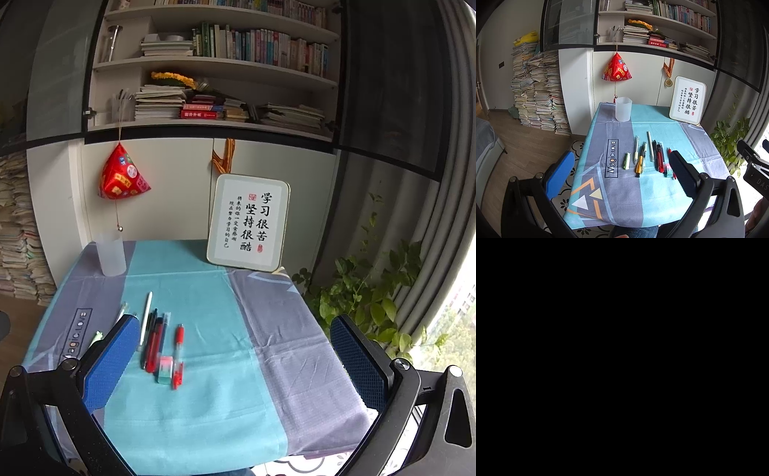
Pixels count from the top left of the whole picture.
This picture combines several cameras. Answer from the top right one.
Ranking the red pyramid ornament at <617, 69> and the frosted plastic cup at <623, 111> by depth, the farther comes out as the red pyramid ornament.
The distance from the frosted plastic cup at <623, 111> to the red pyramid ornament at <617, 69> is 30.1 centimeters.
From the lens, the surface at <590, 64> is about 73.4 centimeters away.
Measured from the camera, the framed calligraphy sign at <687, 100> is 52.8 centimeters away.
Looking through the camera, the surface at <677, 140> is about 43.4 centimeters away.
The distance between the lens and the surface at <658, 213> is 20.3 centimeters.
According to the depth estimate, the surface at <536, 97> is 93.1 centimeters from the camera.
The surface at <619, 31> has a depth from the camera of 64.4 centimeters.
